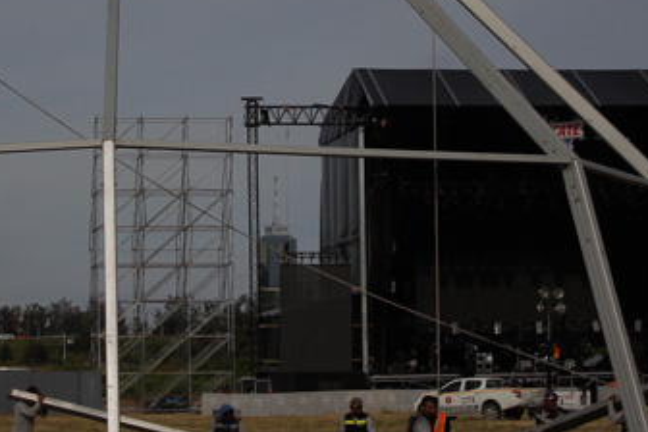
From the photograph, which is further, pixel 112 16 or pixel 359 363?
pixel 359 363

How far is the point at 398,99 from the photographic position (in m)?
44.4

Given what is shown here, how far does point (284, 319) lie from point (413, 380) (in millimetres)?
4780

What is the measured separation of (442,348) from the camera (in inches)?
1966

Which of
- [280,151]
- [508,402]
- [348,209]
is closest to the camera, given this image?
[280,151]

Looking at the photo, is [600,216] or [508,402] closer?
[508,402]

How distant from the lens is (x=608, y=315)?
12309 millimetres

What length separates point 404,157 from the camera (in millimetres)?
11857

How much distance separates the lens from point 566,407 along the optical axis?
39.6 m

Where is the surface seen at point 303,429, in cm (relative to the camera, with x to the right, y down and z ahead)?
(-55, 563, 3635)

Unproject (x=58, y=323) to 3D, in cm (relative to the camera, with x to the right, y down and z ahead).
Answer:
(-1527, 618, 7788)

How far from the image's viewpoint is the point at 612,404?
50.5ft

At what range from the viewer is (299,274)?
1839 inches

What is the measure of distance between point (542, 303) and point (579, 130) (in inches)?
370

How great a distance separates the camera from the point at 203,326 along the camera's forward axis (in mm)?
47443

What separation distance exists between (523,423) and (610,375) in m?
7.60

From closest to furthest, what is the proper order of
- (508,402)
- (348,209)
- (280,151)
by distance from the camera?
(280,151) → (508,402) → (348,209)

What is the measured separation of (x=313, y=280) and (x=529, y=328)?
1021 cm

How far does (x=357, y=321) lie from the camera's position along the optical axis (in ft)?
159

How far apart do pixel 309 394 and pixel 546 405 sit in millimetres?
26469

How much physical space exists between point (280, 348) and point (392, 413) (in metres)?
5.29

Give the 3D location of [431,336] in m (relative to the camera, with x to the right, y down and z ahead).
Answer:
(3.96, 4.49, 51.67)
